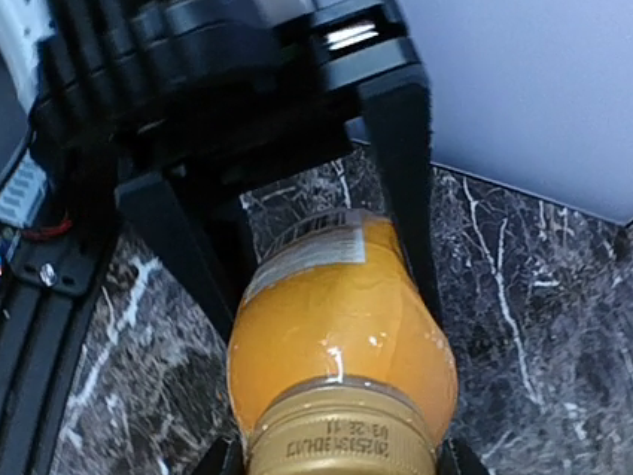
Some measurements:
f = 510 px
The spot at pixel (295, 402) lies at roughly 0.09 m from the camera.
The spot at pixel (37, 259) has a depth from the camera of 0.38 m.
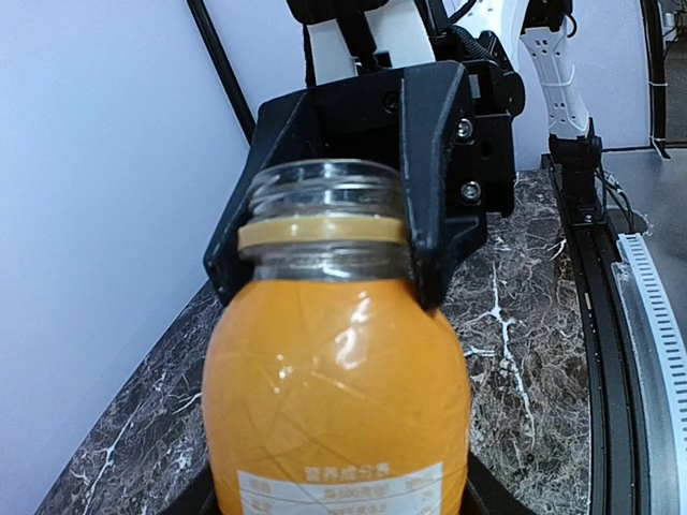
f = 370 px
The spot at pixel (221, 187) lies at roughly 0.88 m from the camera.
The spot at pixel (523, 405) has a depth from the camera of 0.32 m.
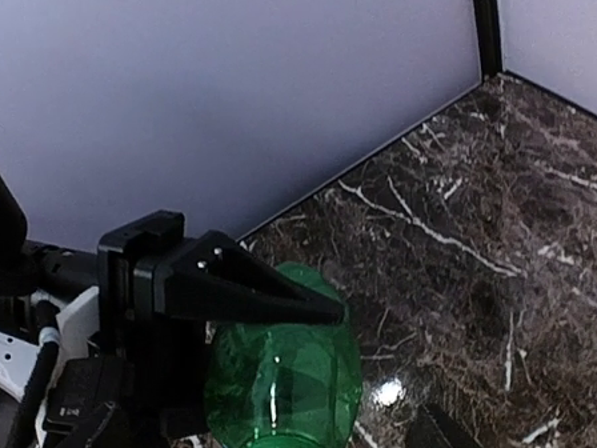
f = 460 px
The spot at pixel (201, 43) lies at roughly 0.49 m from the camera.
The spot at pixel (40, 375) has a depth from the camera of 0.12 m.
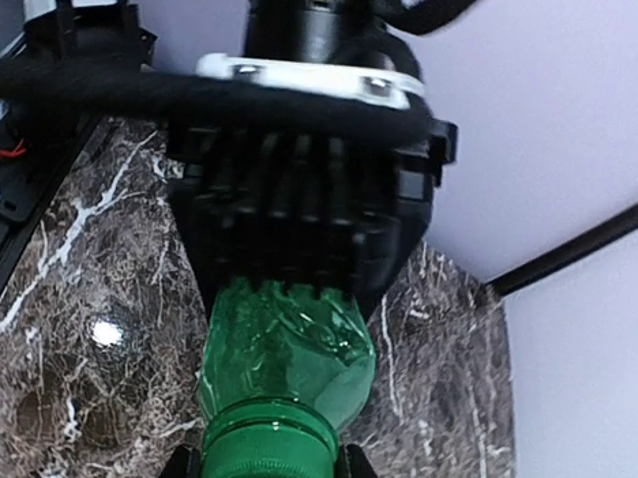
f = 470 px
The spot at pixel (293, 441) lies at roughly 0.09 m from the camera.
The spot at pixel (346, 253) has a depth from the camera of 0.07 m.
